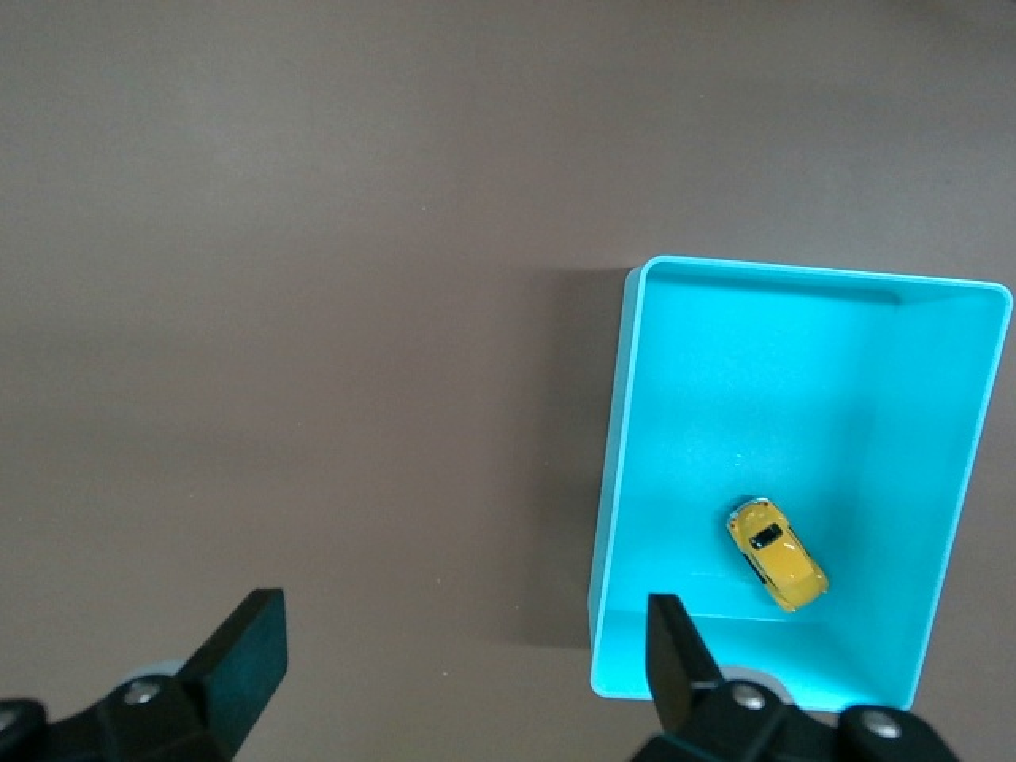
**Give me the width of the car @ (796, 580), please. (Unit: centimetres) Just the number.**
4.4

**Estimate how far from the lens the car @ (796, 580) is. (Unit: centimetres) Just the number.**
49.5

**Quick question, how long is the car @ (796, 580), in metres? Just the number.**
0.095

